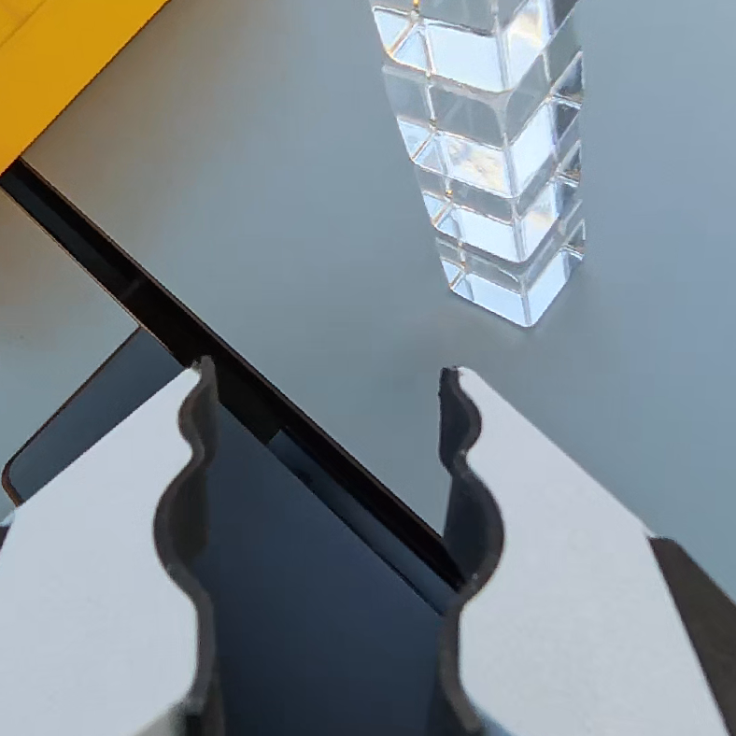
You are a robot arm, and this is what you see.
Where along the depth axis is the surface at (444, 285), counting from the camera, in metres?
I'd say 0.312 m.
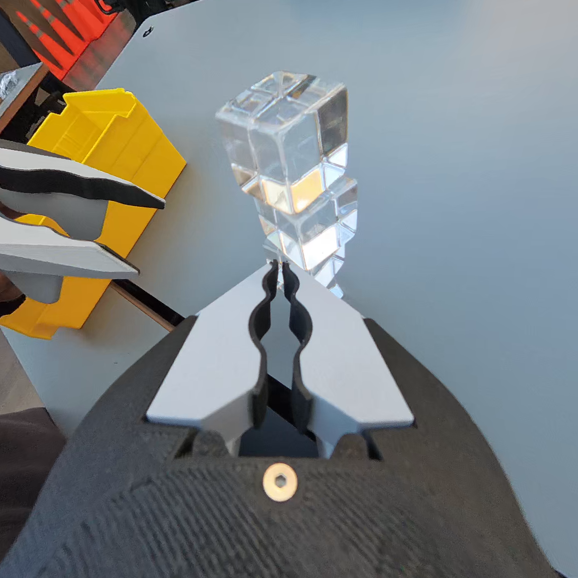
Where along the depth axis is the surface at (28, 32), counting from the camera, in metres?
I'd say 3.870 m.
